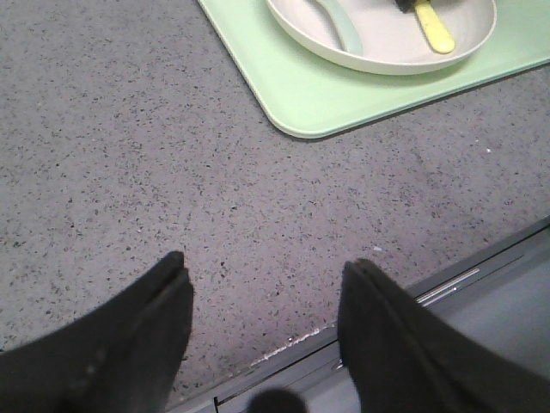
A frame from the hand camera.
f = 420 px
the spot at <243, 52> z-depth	0.374 m
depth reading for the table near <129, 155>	0.308 m
